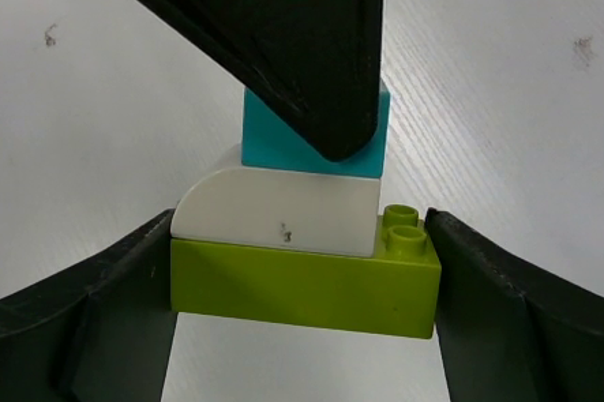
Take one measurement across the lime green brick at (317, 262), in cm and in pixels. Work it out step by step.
True size ≈ 6.1 cm
Edges: (173, 248), (440, 274)
Size in pixels = √((440 - 173)² + (274 - 248)²) = 268 px
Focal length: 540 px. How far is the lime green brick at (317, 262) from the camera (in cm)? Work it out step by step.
Depth = focal length · true size / size in pixels = 540 · 6.1 / 268 = 12.3 cm
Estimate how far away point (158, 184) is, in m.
0.336
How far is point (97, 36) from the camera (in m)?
0.368
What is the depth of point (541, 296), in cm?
8.4
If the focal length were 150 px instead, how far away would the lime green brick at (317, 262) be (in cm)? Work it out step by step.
Depth = focal length · true size / size in pixels = 150 · 6.1 / 268 = 3.4 cm
